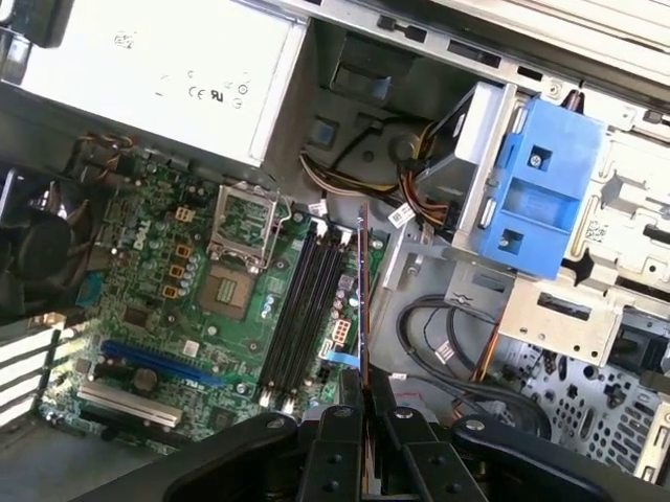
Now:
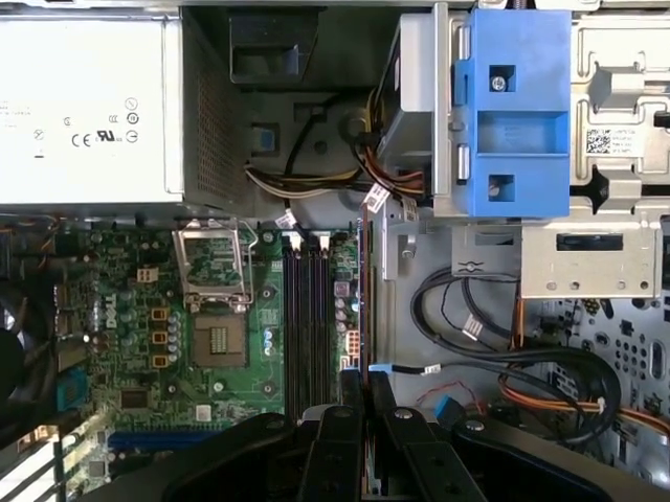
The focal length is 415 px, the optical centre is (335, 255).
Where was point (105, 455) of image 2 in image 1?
[94, 356]
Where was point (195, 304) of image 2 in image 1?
[216, 253]
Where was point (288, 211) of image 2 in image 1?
[322, 201]
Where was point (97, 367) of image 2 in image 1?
[114, 279]
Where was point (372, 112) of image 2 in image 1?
[423, 142]
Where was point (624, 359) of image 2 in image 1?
[561, 416]
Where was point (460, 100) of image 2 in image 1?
[501, 163]
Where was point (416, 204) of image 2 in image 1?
[433, 232]
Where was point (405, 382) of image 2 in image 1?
hidden
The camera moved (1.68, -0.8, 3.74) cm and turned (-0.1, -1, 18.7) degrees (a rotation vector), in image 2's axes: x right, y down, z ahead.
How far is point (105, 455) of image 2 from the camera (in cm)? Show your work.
Match in image 1: (94, 356)
Lens distortion: small
Corrected for the turn = (94, 356) rotated by (0.1, 1, -18.7) degrees = (148, 424)
Disparity in x = 148 − 105 = 43 px
Pixels from centre = 148 − 335 = -187 px
Depth = (focal length × move right − pixels from centre × move ahead) ÷ disparity = (415 × 1.68 − (-187) × 3.74) ÷ 43 = (697.2 − (-699.38)) ÷ 43 = 1396.58 ÷ 43 = 32.5 cm
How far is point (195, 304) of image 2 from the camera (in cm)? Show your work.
Match in image 1: (216, 253)
Lens distortion: small
Corrected for the turn = (216, 253) rotated by (0.1, 1, -18.7) degrees = (229, 289)
Disparity in x = 229 − 195 = 34 px
Pixels from centre = 229 − 335 = -106 px
Depth = (focal length × move right − pixels from centre × move ahead) ÷ disparity = (415 × 1.68 − (-106) × 3.74) ÷ 34 = (697.2 − (-396.44)) ÷ 34 = 1093.64 ÷ 34 = 32.2 cm
